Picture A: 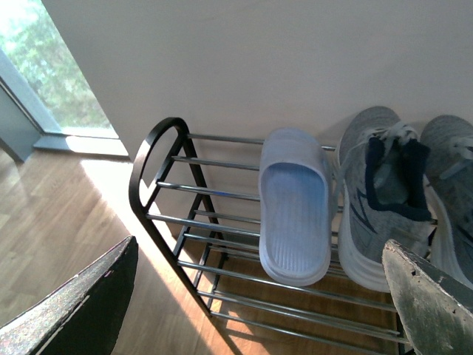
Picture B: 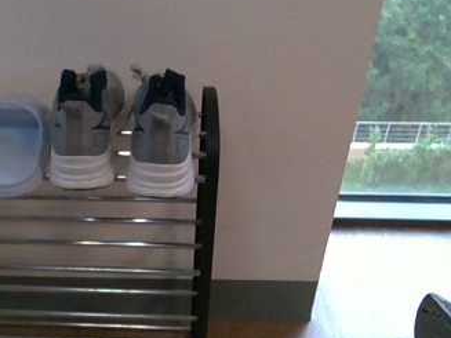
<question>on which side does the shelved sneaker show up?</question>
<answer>left</answer>
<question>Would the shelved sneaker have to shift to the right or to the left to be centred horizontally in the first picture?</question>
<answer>left</answer>
